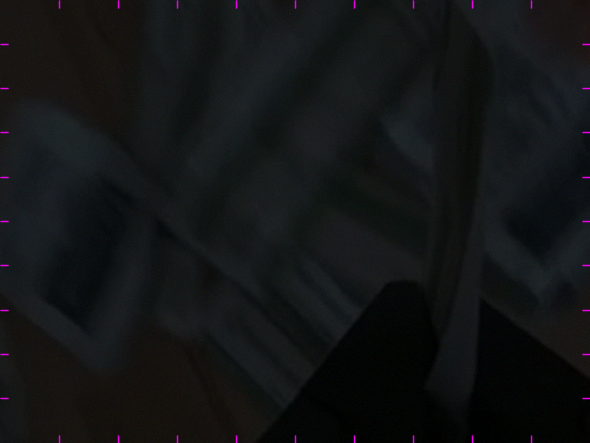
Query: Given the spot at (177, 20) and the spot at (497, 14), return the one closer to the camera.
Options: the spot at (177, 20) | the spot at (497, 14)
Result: the spot at (497, 14)
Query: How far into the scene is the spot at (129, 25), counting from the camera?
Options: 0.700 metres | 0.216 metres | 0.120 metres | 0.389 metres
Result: 0.216 metres
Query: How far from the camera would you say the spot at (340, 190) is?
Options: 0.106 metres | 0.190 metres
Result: 0.190 metres
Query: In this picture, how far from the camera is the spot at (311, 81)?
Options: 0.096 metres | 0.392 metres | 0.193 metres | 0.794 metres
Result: 0.193 metres
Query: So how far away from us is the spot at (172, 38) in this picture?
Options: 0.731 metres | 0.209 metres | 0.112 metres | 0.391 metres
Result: 0.209 metres
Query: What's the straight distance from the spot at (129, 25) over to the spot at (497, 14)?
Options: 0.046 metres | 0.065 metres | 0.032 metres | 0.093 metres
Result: 0.093 metres
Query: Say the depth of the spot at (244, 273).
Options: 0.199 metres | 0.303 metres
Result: 0.199 metres
